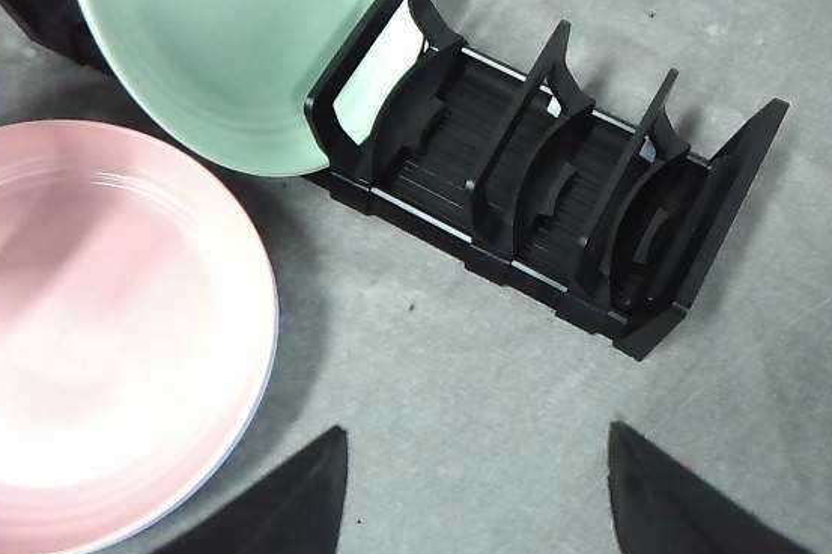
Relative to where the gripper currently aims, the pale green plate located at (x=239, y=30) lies 0.11 m left and 0.07 m up.
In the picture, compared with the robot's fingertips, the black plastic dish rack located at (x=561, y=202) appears higher.
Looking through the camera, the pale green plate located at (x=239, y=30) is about 0.32 m away.
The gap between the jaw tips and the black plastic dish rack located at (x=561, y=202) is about 0.23 m.
